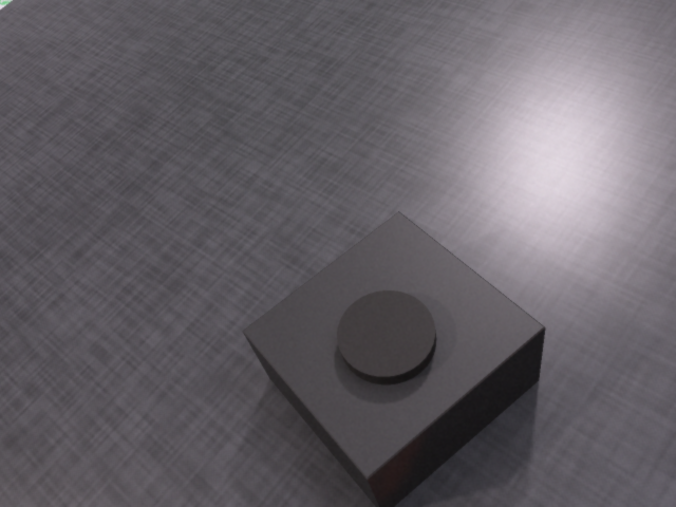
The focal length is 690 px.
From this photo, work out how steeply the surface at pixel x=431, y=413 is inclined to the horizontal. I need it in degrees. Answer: about 1 deg
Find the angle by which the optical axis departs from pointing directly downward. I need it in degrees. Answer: about 37 deg
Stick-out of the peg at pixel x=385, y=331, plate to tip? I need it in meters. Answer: about 0.007 metres
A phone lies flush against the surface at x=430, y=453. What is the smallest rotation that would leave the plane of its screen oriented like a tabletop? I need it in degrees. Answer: about 90 deg
